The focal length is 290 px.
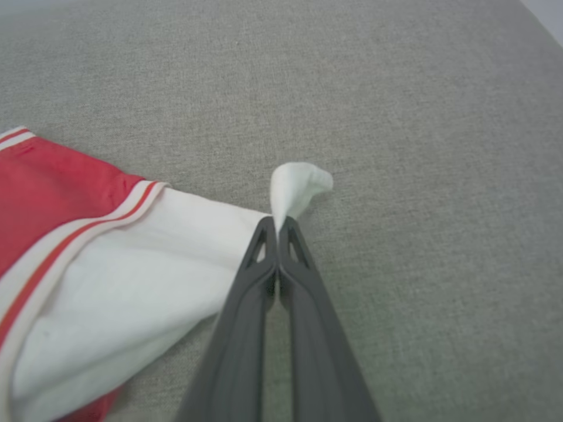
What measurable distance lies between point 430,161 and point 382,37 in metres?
0.11

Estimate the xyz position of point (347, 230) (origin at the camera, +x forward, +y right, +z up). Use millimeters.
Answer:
(147, 34, -10)

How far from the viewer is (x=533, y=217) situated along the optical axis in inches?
5.95

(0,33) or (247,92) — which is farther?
(0,33)

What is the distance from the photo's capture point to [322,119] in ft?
0.58

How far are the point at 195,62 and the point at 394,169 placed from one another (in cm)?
15.3

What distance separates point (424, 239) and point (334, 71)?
0.410ft

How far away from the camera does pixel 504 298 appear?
0.442 feet

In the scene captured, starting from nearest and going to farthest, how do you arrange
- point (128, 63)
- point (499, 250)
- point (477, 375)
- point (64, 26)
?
point (477, 375)
point (499, 250)
point (128, 63)
point (64, 26)

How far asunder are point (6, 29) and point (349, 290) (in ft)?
1.18

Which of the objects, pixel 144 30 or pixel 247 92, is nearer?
pixel 247 92

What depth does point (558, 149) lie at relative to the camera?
170 mm

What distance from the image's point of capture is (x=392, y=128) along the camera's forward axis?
0.569 ft

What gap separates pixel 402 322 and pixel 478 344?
35mm

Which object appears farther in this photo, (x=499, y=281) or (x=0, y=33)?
(x=0, y=33)

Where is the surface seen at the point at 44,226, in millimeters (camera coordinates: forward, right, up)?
(132, -113, -7)

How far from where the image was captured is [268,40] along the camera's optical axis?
0.21 meters

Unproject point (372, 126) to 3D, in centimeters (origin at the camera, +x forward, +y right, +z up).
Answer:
(17.4, 5.5, 5.1)

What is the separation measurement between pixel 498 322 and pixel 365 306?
0.06m

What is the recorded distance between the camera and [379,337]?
0.13 m

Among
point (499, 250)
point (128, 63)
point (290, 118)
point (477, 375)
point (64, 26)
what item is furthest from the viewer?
point (64, 26)

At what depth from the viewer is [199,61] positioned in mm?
199

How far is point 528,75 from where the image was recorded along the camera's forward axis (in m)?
0.20
